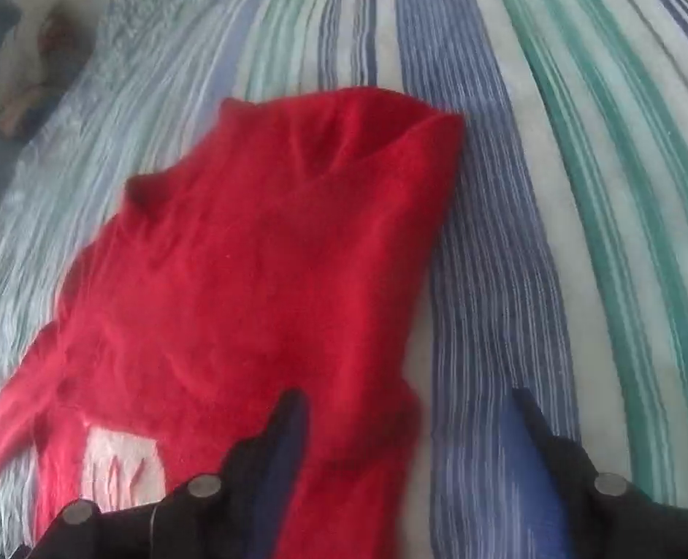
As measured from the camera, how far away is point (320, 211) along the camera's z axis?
0.19 meters

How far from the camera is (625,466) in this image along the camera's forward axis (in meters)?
0.10

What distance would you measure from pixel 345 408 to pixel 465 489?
0.157 ft

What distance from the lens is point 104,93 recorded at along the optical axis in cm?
75.1

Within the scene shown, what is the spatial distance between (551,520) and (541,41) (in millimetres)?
193

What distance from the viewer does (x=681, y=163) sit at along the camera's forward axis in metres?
0.12

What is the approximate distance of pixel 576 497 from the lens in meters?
0.07

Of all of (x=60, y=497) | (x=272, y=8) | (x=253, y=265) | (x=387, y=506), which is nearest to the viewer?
(x=387, y=506)

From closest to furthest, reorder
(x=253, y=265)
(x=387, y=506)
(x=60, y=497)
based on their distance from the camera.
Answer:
(x=387, y=506), (x=253, y=265), (x=60, y=497)

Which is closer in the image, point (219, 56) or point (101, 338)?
point (101, 338)

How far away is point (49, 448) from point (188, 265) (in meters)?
0.21

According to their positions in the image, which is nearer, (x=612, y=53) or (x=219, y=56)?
(x=612, y=53)

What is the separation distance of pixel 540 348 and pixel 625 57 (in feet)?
0.42

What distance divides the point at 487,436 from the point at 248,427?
0.302 feet

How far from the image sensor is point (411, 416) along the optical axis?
0.14 metres

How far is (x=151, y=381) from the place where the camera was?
0.23 meters

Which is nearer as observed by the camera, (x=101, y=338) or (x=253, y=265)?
(x=253, y=265)

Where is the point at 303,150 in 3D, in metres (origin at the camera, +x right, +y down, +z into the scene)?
(-0.021, -0.064, 0.217)

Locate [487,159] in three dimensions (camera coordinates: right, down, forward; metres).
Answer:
(0.056, -0.048, 0.167)

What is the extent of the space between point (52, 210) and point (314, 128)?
21.95 inches

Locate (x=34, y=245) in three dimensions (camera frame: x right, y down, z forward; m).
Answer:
(-0.473, -0.050, 0.563)

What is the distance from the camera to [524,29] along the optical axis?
17.9 centimetres

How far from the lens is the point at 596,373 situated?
11.6cm
